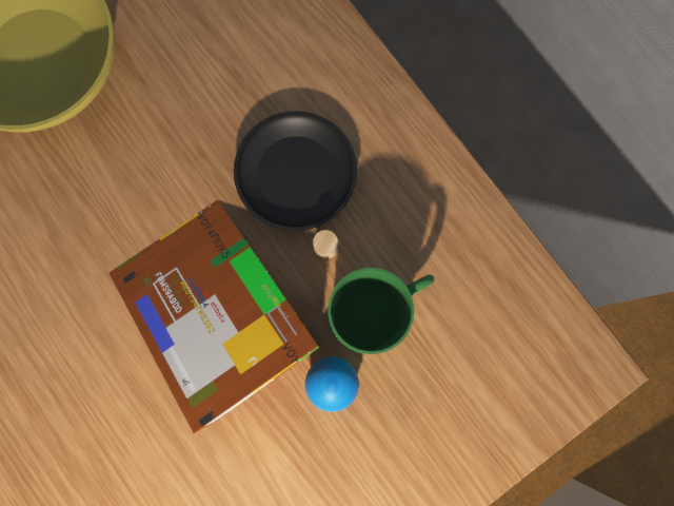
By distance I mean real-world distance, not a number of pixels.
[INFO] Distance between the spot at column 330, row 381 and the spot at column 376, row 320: 9.8 centimeters
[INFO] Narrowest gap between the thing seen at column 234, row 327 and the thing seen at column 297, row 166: 2.2 centimeters
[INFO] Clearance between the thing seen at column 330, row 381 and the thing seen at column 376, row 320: 1.3 centimeters
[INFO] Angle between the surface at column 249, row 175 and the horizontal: 31 degrees
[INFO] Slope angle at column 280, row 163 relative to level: 0 degrees
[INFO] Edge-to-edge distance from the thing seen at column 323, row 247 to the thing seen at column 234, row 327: 5.6 centimeters
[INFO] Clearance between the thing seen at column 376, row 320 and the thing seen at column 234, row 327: 2.0 centimeters
